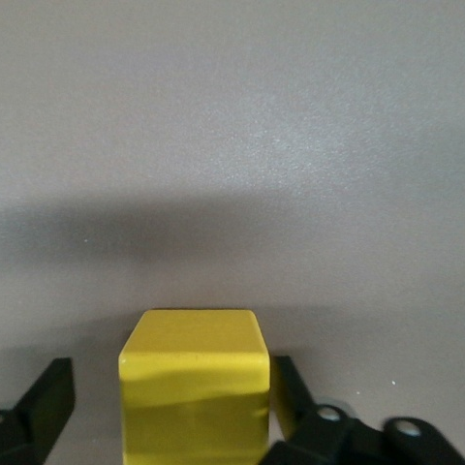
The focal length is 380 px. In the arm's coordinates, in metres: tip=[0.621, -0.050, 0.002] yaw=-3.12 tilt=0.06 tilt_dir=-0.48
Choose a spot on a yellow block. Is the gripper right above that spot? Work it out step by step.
Yellow block: pixel (194, 365)
Where the gripper would land: (173, 370)
Offset right in the picture ≈ 0.011 m
Offset up in the picture ≈ 0.016 m
Picture right, in the arm's axes = (cos(yaw), sin(yaw)) = (cos(-3.12), sin(-3.12)) = (-1.000, -0.022)
Picture up, in the arm's axes = (-sin(yaw), cos(yaw)) = (0.022, -1.000)
Move = offset right × picture right + offset up × picture up = 0.011 × (-1.000, -0.022) + 0.016 × (0.022, -1.000) = (-0.011, -0.016) m
Goal = tip + move = (0.621, -0.050) + (-0.011, -0.016) = (0.610, -0.066) m
Distance to move = √((-0.011)² + (-0.016)²) = 0.019 m
Lined up (within 0.02 m)? 0.019 < 0.02, so yes
